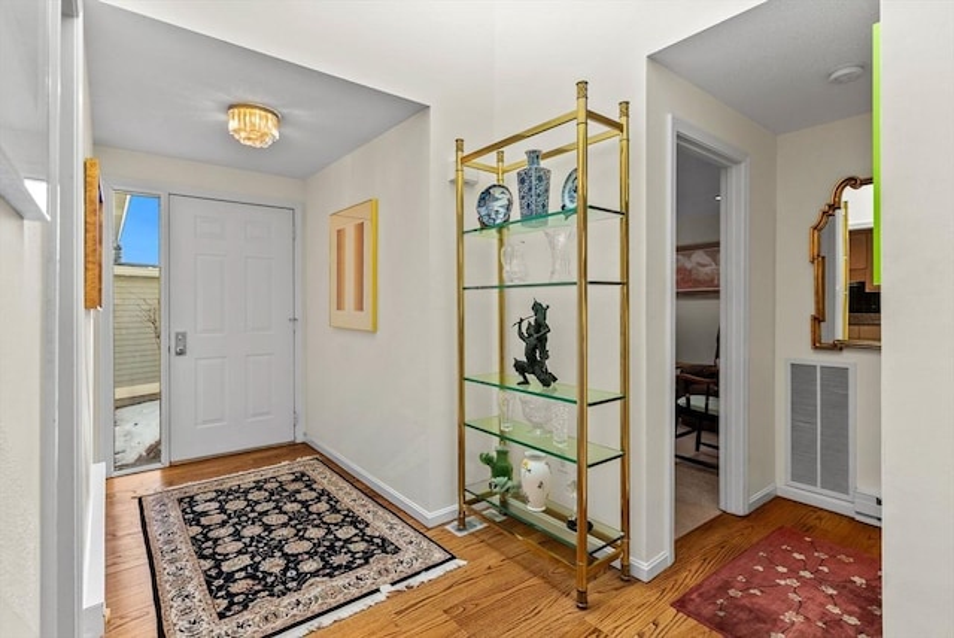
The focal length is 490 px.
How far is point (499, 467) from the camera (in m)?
2.723
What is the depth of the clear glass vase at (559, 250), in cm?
239.6
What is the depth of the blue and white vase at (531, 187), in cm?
236.5
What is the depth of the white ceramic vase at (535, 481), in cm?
249.6
